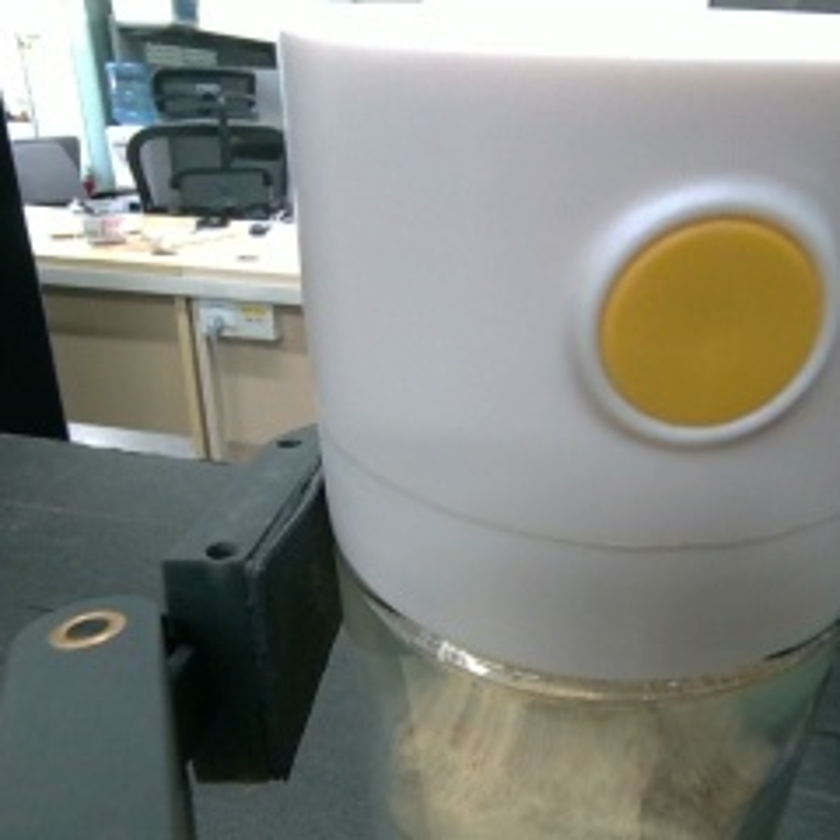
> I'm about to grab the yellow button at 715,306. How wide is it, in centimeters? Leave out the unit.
1.5
